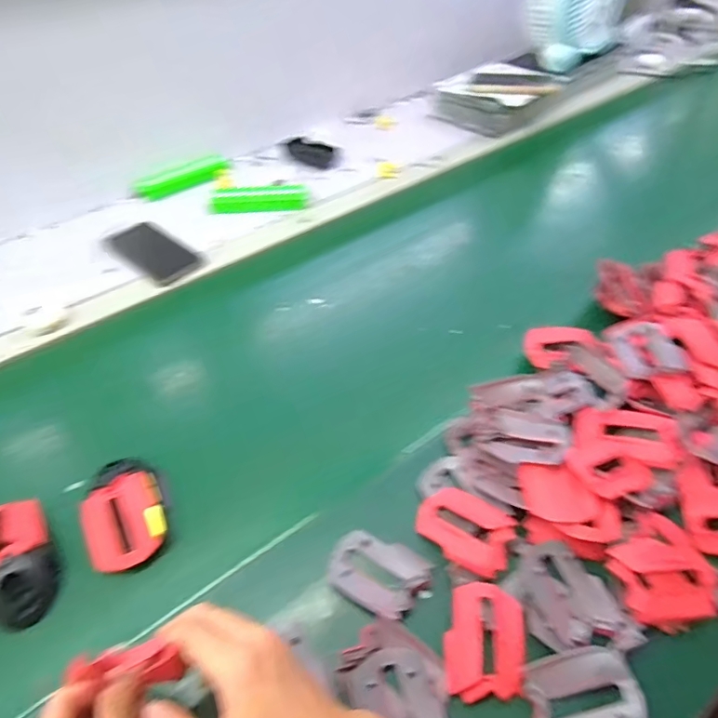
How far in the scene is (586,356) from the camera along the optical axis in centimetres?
56.8

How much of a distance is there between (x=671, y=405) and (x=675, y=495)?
0.298ft

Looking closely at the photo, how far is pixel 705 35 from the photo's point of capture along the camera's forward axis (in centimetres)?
125.5

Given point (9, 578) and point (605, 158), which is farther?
point (605, 158)

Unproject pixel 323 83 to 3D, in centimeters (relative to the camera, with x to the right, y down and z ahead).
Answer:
(-8.0, -61.3, 116.7)

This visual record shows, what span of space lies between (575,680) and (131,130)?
1.171 meters

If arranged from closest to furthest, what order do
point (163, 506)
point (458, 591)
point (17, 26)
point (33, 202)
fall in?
point (458, 591) < point (163, 506) < point (17, 26) < point (33, 202)

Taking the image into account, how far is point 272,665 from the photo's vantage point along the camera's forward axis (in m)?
0.313

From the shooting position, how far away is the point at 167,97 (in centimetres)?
109.3

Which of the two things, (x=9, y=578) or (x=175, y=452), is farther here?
(x=175, y=452)

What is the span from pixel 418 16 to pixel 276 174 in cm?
49.1

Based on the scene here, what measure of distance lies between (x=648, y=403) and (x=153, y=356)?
0.810m

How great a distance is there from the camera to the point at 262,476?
1.063 metres

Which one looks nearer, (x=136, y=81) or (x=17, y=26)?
(x=17, y=26)

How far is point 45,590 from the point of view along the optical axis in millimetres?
442

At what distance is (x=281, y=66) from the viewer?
1136 millimetres

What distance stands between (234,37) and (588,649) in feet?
3.935

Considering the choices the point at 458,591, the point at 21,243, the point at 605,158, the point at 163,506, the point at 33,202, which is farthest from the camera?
the point at 605,158

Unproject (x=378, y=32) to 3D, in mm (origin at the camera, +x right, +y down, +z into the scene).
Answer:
(40, -687, 1103)

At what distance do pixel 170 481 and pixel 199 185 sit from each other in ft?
1.761

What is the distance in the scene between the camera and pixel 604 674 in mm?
386

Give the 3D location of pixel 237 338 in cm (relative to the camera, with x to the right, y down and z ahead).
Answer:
(-24.6, -4.2, 106.3)

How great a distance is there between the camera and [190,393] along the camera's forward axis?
101.9 centimetres
